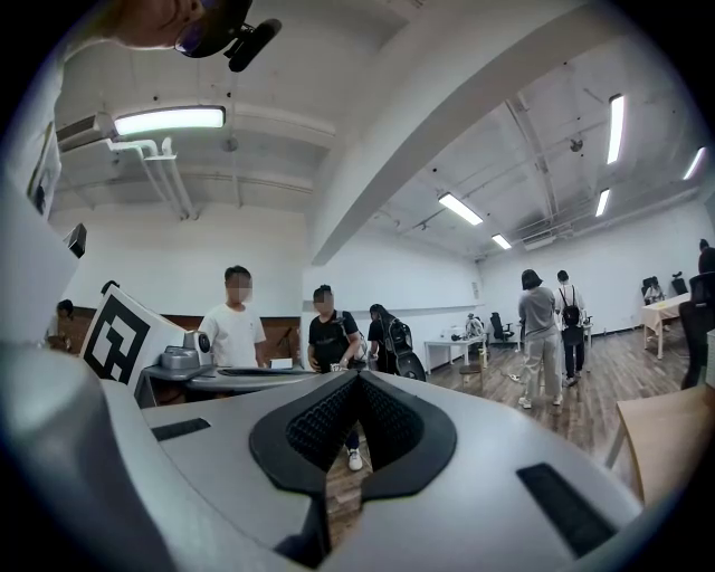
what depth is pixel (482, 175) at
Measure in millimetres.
2126mm

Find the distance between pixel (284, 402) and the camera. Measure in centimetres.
6.5cm

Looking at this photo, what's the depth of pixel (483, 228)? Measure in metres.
3.622m

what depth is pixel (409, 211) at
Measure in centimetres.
300.1cm

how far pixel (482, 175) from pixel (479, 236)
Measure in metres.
2.303m

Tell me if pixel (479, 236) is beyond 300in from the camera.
No

